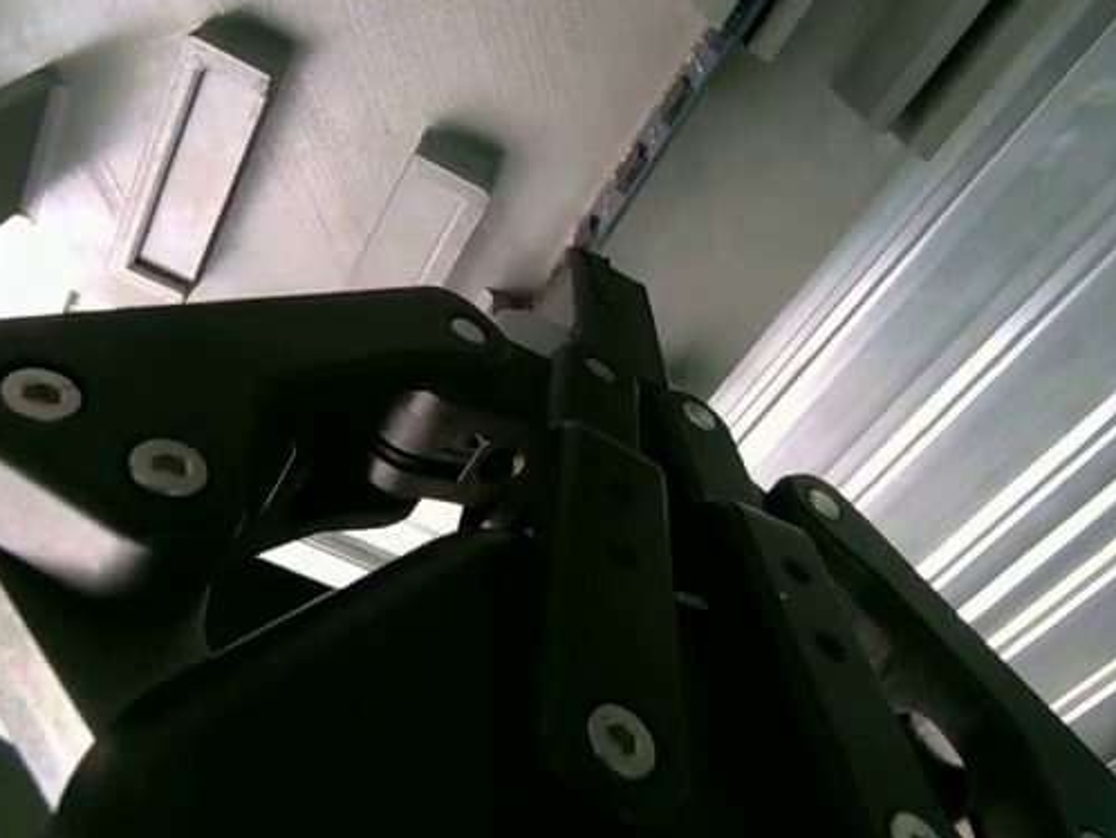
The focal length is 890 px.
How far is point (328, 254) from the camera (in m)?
0.20
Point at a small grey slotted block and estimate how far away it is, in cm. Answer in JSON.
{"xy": [231, 63], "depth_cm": 16.5}
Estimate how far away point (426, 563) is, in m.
0.09
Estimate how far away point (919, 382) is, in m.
0.22
